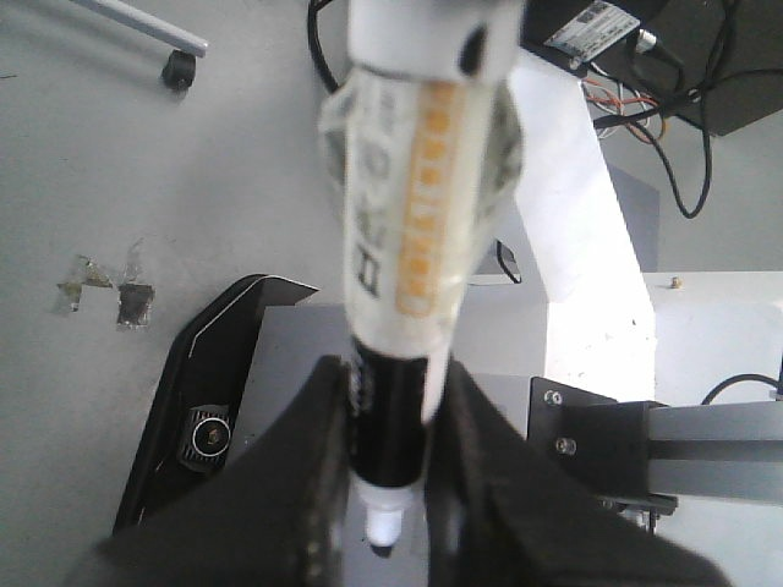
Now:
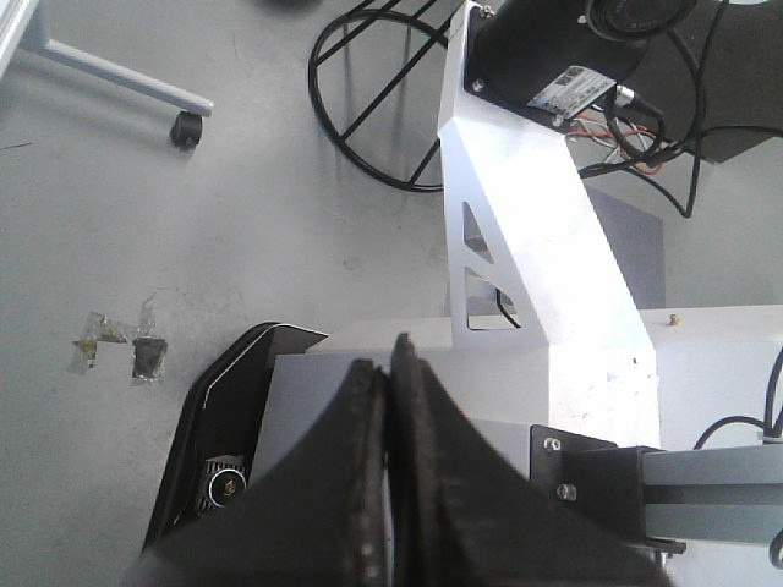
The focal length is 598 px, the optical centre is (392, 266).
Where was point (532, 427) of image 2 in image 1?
[533, 379]
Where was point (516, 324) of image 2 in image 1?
[516, 280]
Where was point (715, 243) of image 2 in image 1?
[711, 217]
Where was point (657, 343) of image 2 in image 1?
[658, 305]
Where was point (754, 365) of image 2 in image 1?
[756, 330]
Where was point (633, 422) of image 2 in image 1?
[627, 383]
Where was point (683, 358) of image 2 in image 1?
[683, 321]
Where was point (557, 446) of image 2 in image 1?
[558, 400]
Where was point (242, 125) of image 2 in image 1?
[237, 69]
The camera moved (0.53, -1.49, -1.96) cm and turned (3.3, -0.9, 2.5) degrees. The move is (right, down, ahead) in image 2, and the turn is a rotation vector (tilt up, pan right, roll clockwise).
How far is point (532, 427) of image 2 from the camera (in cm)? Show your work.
In image 1: (533, 379)
Lens distortion: small
Corrected for the turn = (533, 379) rotated by (-3.3, 0.9, -2.5) degrees = (550, 409)
Parallax in x = 550 - 532 = 18 px
Pixels from centre = 550 - 392 = 158 px
Depth = (focal length * move right - pixels from centre * move ahead) / parallax = (598 * 0.53 - 158 * (-1.96)) / 18 = (316.94 - (-309.68)) / 18 = 626.62 / 18 = 34.8 cm
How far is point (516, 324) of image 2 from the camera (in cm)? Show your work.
In image 1: (516, 280)
Lens distortion: small
Corrected for the turn = (516, 280) rotated by (-3.3, 0.9, -2.5) degrees = (527, 309)
Parallax in y = 309 - 324 = -15 px
Pixels from centre = 309 - 266 = 43 px
Depth = (focal length * move down - pixels from centre * move ahead) / parallax = (598 * (-1.49) - 43 * (-1.96)) / (-15) = (-891.02 - (-84.28)) / (-15) = -806.74 / (-15) = 53.8 cm
